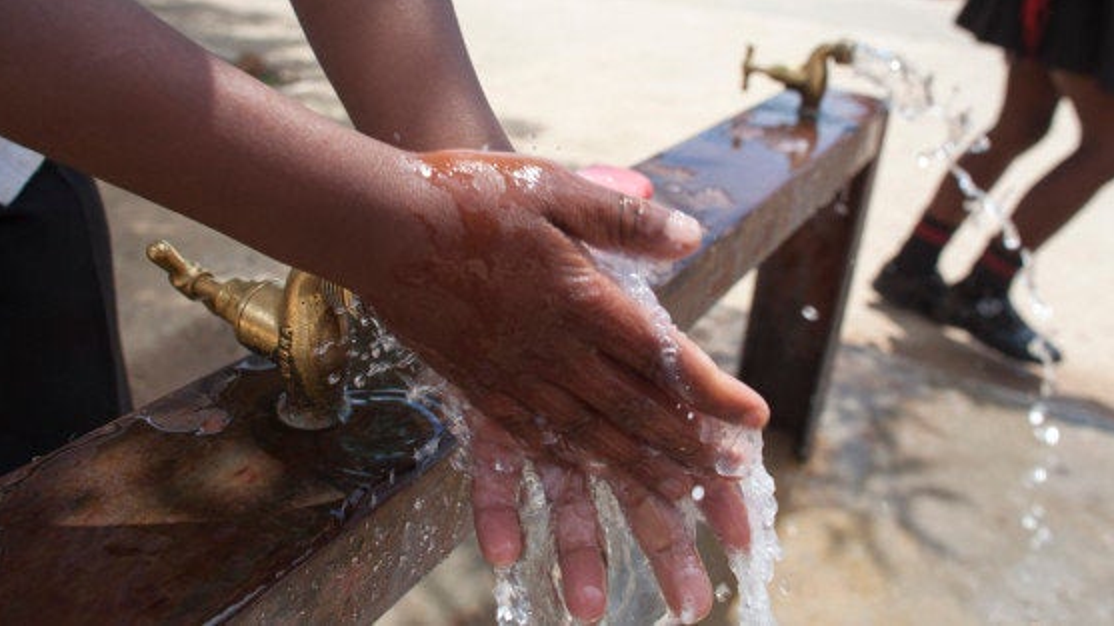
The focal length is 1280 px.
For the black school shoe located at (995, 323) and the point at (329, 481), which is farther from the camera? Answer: The black school shoe located at (995, 323) is farther.
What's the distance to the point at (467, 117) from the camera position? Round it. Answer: Looks like 88 centimeters.
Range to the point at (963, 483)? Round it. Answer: 155 centimeters, roughly.
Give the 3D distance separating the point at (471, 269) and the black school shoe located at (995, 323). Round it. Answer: About 143 centimeters.
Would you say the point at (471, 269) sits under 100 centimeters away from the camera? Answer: yes
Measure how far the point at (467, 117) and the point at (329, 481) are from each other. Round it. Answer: Just about 27 centimeters.
